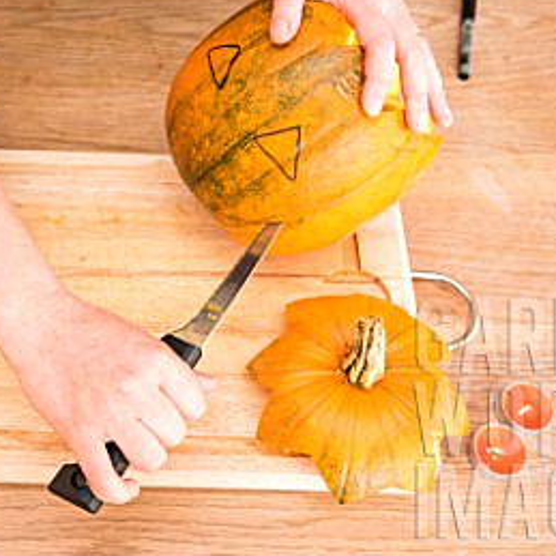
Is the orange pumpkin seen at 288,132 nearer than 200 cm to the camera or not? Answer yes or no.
yes
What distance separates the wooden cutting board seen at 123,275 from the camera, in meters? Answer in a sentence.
The wooden cutting board seen at 123,275 has a depth from the camera of 0.955 m.
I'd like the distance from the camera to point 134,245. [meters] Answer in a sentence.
The camera is separated from point 134,245 by 0.971 m.
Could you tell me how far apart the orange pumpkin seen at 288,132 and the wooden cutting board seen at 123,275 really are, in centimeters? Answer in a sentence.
A string stretched from the orange pumpkin seen at 288,132 to the wooden cutting board seen at 123,275 would measure 17.8 cm.
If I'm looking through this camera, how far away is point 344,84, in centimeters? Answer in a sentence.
Point 344,84 appears at a camera distance of 86.6 cm.
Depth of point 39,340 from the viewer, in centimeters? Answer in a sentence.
Point 39,340 lies at roughly 83.7 cm from the camera.
